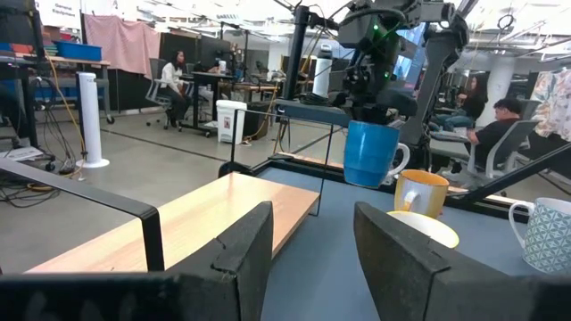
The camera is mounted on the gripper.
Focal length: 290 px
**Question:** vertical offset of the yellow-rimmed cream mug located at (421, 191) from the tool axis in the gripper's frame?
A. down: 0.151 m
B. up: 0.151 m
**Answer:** A

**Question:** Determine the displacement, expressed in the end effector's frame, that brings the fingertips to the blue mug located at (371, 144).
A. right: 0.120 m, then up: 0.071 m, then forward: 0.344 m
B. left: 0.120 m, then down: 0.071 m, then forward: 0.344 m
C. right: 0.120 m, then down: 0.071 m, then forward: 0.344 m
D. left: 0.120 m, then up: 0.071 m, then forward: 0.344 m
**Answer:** C

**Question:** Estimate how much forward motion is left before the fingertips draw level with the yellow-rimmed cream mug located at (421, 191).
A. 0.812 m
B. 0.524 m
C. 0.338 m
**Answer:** C

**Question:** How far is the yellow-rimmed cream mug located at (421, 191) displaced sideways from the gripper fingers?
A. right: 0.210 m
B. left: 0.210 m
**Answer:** A

